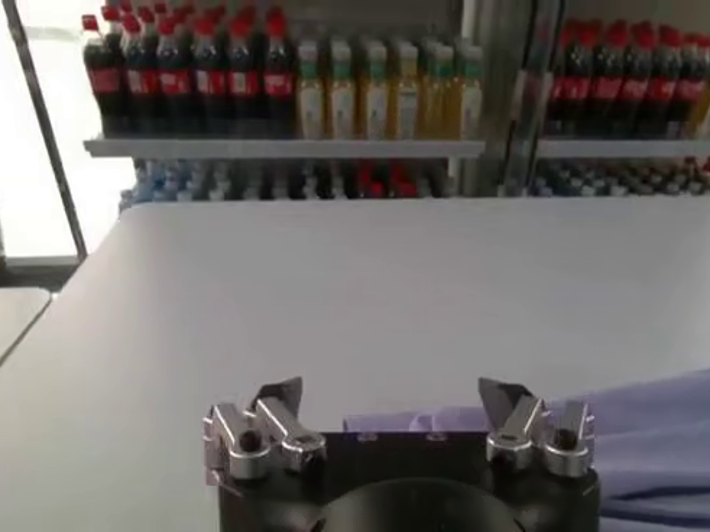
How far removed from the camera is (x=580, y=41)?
1077 mm

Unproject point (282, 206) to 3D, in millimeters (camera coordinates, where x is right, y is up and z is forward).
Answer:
(-87, 72, 581)

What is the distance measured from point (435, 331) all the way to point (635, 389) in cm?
14.7

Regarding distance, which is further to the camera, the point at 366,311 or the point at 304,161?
the point at 304,161

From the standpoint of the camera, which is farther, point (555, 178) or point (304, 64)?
point (555, 178)

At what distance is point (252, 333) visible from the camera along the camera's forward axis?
37.6cm

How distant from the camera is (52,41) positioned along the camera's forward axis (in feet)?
4.812

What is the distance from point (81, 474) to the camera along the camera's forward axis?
0.865 ft

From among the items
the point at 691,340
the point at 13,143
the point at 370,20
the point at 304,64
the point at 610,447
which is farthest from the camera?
the point at 13,143

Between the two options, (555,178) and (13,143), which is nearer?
(555,178)

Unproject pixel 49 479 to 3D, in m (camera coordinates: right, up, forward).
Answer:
(-0.167, -0.117, 0.260)

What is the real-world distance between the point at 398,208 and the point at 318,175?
749 mm

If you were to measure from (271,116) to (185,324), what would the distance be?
2.573ft

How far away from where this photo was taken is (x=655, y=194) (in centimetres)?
127.5

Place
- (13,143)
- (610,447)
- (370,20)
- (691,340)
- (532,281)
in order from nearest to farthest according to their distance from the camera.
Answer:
1. (610,447)
2. (691,340)
3. (532,281)
4. (370,20)
5. (13,143)

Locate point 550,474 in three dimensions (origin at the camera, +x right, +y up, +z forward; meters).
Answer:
(0.066, -0.070, 0.157)

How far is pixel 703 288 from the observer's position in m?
0.451

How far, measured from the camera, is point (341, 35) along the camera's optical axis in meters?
1.144

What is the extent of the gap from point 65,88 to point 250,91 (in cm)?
88.4

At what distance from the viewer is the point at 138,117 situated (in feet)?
3.403

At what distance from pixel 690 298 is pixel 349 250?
327 millimetres

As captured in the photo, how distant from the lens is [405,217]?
0.563 metres

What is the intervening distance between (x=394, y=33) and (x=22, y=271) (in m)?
1.649
